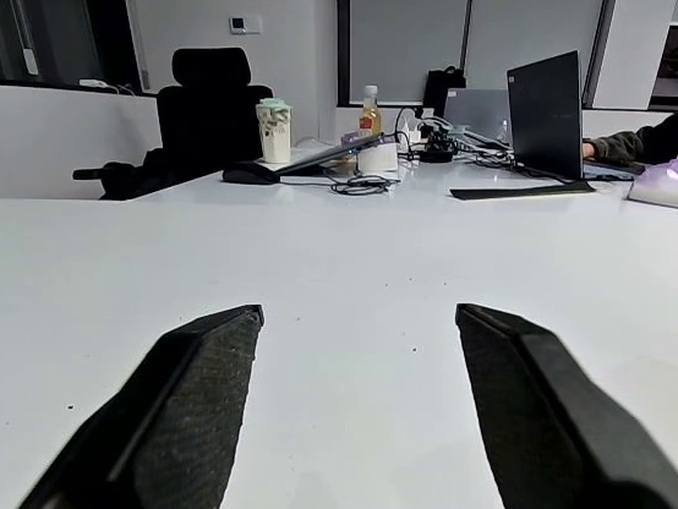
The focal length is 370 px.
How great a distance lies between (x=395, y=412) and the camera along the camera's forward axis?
0.525 ft

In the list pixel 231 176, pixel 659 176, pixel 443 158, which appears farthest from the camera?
pixel 443 158

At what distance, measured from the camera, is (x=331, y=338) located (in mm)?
216

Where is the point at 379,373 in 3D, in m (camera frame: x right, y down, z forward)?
(0.021, 0.062, 0.186)

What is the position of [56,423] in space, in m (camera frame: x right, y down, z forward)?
(-0.120, 0.072, 0.154)

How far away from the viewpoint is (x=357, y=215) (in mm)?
503

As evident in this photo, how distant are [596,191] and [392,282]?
1.838ft

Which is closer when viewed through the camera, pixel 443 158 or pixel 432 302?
pixel 432 302

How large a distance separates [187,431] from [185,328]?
0.02 metres

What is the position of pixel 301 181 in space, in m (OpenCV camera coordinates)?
(-0.074, -0.144, 0.761)

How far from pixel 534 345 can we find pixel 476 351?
20 mm

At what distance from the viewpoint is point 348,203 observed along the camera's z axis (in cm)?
56.7

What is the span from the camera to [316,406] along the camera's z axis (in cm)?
16.3

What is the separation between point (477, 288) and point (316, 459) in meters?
0.20

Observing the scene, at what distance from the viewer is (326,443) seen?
5.62 inches

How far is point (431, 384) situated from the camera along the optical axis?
0.584ft

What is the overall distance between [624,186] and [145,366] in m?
0.89

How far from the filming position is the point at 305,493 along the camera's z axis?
12.2 centimetres

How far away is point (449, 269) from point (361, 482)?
8.89 inches

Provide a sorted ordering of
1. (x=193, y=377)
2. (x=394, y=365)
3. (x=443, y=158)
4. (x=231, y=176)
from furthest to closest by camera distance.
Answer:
(x=443, y=158)
(x=231, y=176)
(x=394, y=365)
(x=193, y=377)

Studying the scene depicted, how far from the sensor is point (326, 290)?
0.926 ft

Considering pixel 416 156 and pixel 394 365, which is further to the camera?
pixel 416 156

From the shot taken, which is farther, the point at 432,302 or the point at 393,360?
the point at 432,302
